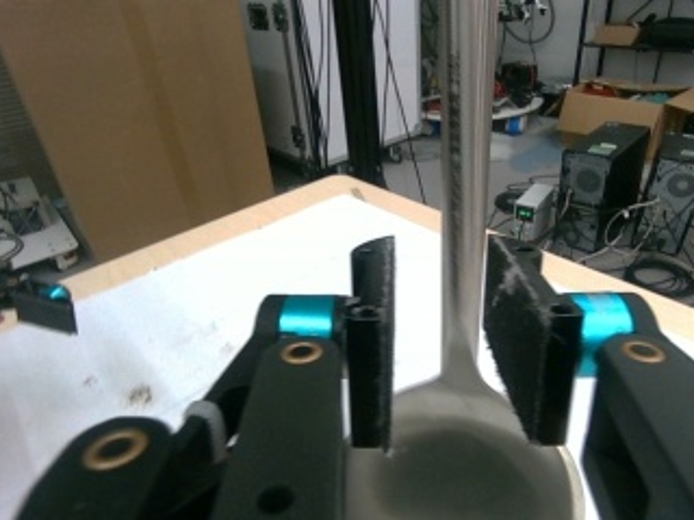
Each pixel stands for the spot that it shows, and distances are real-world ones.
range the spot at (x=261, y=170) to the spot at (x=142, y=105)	0.50 m
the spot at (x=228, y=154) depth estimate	1.91 m
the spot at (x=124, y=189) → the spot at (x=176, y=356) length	1.55 m
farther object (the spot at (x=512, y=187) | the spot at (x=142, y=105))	the spot at (x=512, y=187)
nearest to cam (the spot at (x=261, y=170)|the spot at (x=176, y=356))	the spot at (x=176, y=356)
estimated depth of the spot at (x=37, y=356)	0.43 m
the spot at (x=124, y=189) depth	1.77 m
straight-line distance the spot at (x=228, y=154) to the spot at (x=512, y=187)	1.24 m
